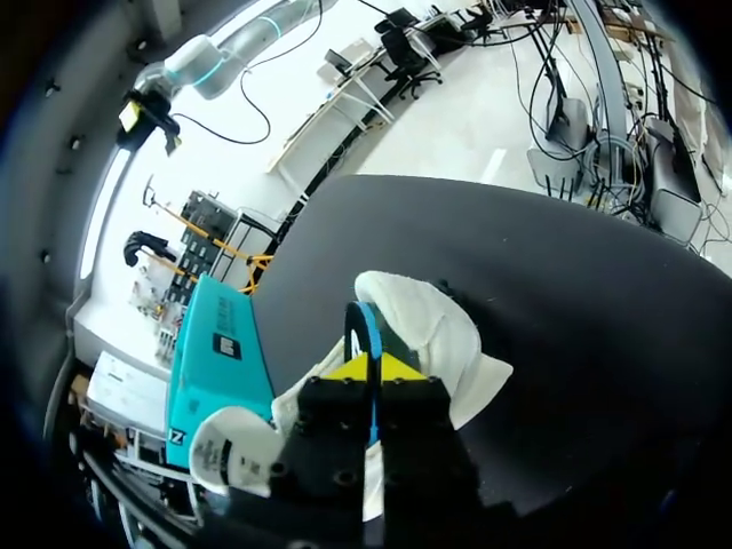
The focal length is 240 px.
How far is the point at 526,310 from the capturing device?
0.513 feet

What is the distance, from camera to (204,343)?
0.314 meters

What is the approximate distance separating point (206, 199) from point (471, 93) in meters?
2.873

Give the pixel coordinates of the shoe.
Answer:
[451,332]

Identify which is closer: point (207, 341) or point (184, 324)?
point (207, 341)

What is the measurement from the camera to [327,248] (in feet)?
1.374

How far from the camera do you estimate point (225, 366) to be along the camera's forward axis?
1.012ft

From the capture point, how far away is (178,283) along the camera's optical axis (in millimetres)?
2115

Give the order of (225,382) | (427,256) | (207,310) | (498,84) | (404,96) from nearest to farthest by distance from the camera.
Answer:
(427,256)
(225,382)
(207,310)
(498,84)
(404,96)

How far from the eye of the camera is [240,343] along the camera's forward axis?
39.4 centimetres

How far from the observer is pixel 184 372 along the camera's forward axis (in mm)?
231

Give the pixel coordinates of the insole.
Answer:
(370,334)

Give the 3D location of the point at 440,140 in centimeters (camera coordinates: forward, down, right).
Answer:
(168.9, -104.0, 56.1)

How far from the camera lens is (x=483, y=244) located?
21.2 cm

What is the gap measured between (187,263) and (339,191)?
2550 millimetres

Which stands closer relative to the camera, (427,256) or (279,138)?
(427,256)

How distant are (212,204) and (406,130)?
2.156 m

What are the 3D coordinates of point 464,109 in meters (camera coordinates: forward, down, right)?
(1.653, -1.398, 0.818)

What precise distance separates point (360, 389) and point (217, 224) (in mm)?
2705
